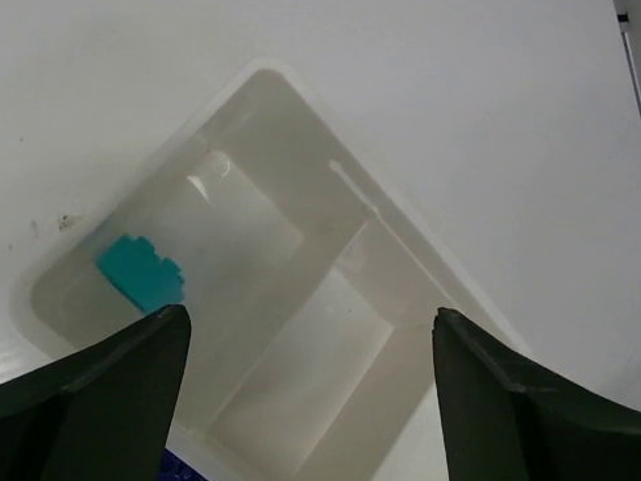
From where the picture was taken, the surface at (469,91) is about 16 in away.
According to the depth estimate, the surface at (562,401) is 3 in from the camera.
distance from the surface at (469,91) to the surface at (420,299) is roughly 7 in
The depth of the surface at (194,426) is 11 in.
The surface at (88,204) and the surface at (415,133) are 9 in apart.
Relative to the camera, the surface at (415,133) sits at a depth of 14 in.
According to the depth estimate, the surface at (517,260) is 16 in from the camera.
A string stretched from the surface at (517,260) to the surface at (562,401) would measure 14 in.
